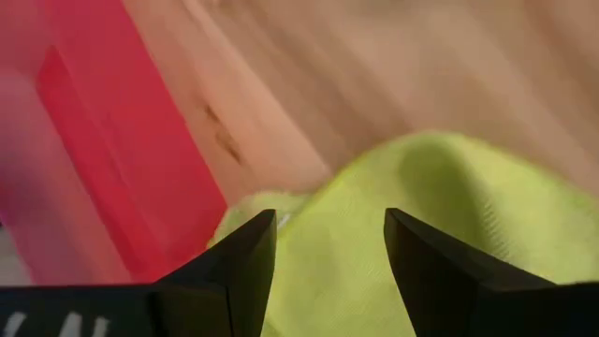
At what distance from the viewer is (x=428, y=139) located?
13.8 centimetres

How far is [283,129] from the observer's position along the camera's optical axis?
0.628 feet

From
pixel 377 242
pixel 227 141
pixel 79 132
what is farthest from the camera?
pixel 79 132

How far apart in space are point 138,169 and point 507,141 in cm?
27.3

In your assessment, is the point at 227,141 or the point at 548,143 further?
the point at 227,141

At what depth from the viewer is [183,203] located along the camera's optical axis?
24.8 cm

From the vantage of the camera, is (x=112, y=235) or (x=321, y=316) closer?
(x=321, y=316)

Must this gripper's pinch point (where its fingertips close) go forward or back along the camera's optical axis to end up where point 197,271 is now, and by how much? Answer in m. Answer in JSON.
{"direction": "back", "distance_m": 0.047}

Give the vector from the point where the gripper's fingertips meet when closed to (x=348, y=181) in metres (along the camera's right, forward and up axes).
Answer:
(0.013, 0.051, 0.012)

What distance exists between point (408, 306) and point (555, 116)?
0.344ft

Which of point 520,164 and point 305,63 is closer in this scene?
point 520,164

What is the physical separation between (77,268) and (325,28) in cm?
39.6

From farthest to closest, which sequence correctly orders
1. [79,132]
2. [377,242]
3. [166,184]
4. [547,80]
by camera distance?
1. [79,132]
2. [166,184]
3. [377,242]
4. [547,80]

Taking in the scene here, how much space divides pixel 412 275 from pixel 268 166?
0.134 meters

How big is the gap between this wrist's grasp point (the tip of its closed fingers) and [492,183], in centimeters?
7.1

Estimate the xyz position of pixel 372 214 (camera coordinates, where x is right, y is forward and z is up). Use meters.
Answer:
(0.036, 0.159, -0.024)

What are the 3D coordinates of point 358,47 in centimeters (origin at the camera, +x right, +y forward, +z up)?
(3.0, 16.1, 6.5)

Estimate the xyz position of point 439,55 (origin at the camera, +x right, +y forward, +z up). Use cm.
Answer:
(6.5, 14.3, 5.4)

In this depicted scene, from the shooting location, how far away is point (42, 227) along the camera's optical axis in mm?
386

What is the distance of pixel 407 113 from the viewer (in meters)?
0.155

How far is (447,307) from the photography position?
67 millimetres

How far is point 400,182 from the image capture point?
151mm

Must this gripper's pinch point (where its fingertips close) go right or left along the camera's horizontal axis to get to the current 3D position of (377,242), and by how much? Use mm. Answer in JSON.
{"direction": "right", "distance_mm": 29}

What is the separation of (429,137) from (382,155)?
2.4 cm

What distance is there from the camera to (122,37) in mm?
246

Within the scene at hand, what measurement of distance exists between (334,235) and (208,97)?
0.131m

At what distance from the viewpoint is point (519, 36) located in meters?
0.128
